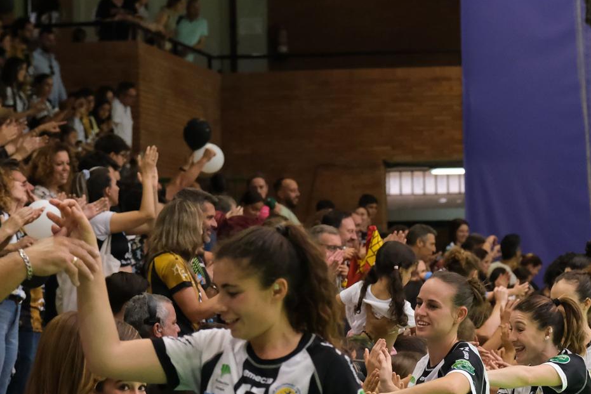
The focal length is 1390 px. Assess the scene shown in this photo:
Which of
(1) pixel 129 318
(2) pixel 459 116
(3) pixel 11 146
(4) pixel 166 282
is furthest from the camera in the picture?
(2) pixel 459 116

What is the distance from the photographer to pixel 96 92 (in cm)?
1704

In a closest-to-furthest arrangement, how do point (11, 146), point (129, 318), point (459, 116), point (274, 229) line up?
1. point (274, 229)
2. point (129, 318)
3. point (11, 146)
4. point (459, 116)

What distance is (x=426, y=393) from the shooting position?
4.90m

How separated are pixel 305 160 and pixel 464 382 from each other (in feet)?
55.9

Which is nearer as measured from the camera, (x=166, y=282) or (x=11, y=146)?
(x=166, y=282)

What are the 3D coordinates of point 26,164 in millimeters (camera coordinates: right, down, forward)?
(-1903, -229, 9964)

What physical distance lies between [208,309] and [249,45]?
17.2 metres

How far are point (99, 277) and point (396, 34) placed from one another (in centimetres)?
2065

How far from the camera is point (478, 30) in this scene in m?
18.4

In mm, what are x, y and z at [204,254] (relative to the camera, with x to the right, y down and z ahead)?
(-512, 324, 7832)

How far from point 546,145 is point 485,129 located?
836 millimetres

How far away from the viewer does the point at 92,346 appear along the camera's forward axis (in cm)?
355

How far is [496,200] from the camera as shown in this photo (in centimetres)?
1813

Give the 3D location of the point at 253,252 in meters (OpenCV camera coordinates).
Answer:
(-0.11, 0.15, 3.62)

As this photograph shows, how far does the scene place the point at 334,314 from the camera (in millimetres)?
3733

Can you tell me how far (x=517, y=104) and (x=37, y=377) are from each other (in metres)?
14.6

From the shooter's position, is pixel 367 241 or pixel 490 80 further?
pixel 490 80

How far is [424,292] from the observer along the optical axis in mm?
5499

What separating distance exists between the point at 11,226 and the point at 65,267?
2.09 m

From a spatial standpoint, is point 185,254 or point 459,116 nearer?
point 185,254

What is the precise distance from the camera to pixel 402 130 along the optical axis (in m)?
21.8

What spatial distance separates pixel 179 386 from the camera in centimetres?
375
